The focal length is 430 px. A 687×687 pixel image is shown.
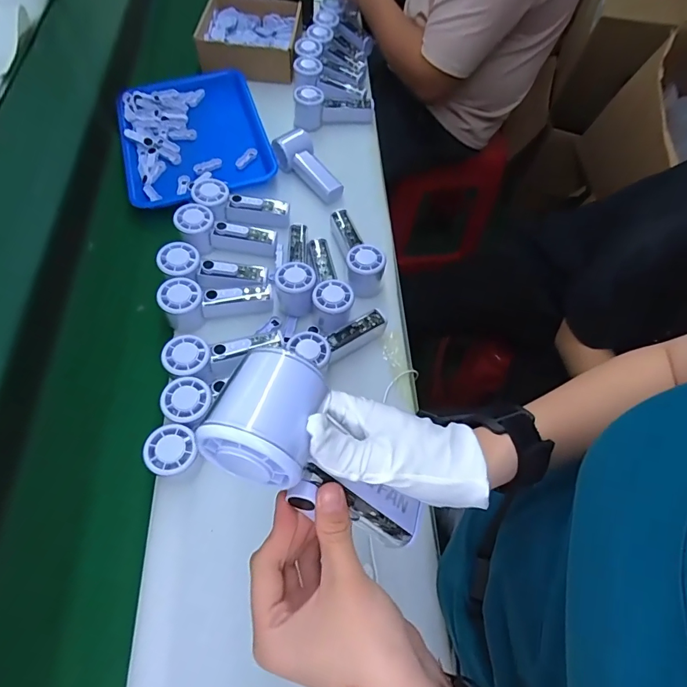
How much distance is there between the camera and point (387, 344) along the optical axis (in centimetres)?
62.6

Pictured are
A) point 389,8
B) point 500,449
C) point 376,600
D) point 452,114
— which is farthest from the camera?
point 452,114

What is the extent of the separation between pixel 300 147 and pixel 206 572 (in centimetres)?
67.5

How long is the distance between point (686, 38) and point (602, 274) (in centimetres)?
78.9

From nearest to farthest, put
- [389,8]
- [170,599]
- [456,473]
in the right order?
[456,473] < [170,599] < [389,8]

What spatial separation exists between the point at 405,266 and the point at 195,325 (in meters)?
0.933

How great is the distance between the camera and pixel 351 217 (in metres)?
0.744

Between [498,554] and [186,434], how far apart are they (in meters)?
0.347

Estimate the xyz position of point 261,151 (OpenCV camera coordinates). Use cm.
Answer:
(-15.0, -35.2, 78.0)

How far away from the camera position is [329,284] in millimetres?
598

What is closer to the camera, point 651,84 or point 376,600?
point 376,600

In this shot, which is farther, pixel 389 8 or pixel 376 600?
pixel 389 8

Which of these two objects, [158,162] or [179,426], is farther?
[158,162]

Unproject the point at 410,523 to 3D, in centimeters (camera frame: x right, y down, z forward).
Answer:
(4.2, 11.3, 26.9)

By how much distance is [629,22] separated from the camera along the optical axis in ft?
4.004

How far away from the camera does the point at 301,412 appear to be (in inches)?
8.45

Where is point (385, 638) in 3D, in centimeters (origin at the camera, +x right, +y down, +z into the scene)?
(2.0, 13.9, 20.1)

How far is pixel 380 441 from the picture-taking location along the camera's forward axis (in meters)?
0.240

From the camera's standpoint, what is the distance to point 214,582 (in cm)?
50.3

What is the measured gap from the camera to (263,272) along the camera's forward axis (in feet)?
2.078

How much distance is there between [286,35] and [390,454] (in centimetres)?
103.4

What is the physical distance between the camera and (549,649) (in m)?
0.265

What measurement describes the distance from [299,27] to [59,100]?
2.062 feet
